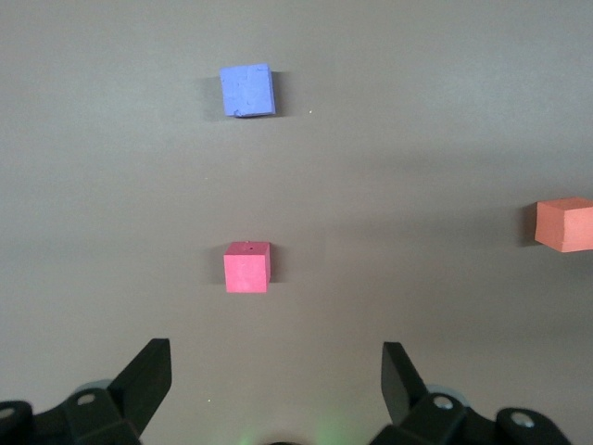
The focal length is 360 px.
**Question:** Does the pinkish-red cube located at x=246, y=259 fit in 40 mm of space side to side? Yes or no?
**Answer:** No

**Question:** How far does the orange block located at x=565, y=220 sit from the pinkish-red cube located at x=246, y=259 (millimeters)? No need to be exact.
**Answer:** 449 mm

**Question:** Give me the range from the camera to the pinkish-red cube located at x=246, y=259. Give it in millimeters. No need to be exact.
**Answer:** 514 mm

